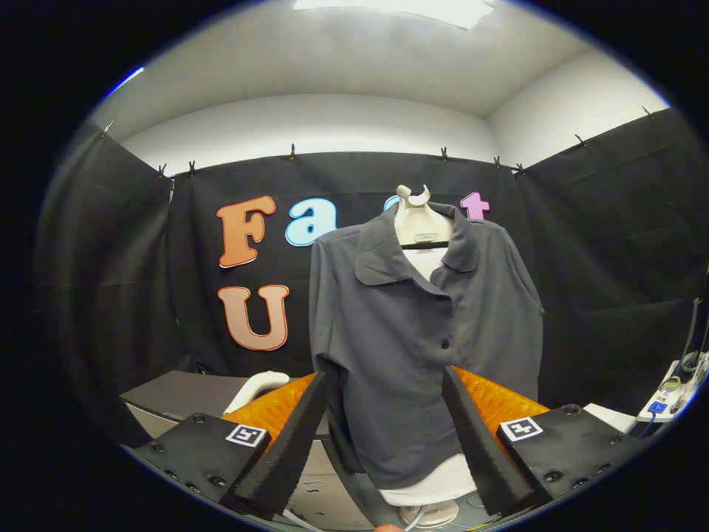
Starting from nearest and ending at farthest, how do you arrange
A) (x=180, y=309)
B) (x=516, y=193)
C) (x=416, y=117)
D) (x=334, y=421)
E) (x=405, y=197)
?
(x=334, y=421)
(x=405, y=197)
(x=180, y=309)
(x=516, y=193)
(x=416, y=117)

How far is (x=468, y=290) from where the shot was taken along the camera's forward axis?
1.339 feet

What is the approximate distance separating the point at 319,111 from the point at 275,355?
1.837 metres

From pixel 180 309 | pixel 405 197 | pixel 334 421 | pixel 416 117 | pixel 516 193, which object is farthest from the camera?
pixel 416 117

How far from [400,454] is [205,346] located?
40.79 inches

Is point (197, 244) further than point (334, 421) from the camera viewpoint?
Yes

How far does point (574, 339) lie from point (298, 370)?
140.4cm

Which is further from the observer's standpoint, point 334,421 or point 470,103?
point 470,103

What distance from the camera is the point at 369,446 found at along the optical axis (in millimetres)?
315

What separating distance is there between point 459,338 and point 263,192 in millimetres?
1097

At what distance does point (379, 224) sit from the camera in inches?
17.61

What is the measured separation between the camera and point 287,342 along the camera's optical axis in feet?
3.233

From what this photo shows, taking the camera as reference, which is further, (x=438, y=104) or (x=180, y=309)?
(x=438, y=104)

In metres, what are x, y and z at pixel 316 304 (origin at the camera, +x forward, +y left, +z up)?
(0.423, 0.069, -0.078)

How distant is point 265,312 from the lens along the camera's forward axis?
994 millimetres

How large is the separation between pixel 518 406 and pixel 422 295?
0.329m

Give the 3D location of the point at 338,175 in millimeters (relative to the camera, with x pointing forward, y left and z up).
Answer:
(1126, 89, 514)

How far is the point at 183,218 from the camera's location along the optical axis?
0.992 meters

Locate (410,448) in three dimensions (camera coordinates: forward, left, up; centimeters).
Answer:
(31.2, -9.0, -38.4)

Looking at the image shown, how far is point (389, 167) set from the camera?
1161mm

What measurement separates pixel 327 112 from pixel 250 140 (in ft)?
1.988

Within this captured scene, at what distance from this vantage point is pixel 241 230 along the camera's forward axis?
1.029 metres

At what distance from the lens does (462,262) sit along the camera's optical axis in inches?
16.35
